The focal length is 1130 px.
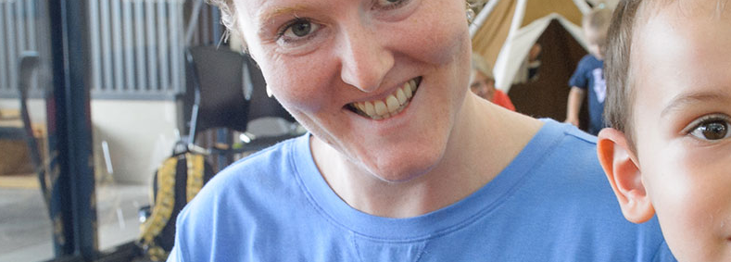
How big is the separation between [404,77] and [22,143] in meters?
4.00

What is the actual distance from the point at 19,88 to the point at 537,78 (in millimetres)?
3350

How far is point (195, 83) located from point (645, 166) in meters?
4.60

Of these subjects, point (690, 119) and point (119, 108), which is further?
point (119, 108)

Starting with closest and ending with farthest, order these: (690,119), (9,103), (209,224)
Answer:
(690,119), (209,224), (9,103)

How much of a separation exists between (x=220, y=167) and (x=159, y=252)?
731 millimetres

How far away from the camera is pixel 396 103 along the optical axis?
106 cm

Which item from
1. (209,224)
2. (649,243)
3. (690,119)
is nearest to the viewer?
(690,119)

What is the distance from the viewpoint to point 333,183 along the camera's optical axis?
1208 mm

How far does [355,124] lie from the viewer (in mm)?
1064

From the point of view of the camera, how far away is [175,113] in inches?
221

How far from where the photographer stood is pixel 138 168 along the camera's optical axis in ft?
17.5

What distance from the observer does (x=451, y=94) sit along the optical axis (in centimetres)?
109

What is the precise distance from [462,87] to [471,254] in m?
0.16

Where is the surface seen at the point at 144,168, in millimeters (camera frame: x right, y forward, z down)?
(-1052, 5383, 183)

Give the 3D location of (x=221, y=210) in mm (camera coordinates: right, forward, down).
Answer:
(-158, 1243, 88)

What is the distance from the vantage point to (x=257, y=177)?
1257 mm

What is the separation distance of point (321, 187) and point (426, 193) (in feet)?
0.42

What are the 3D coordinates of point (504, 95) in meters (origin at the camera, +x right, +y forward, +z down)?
(0.57, 4.66, -0.14)

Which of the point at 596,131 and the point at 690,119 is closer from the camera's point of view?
the point at 690,119

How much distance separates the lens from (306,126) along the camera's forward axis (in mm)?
1107

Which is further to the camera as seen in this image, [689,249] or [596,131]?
[596,131]

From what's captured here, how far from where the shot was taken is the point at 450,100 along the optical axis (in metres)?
1.09
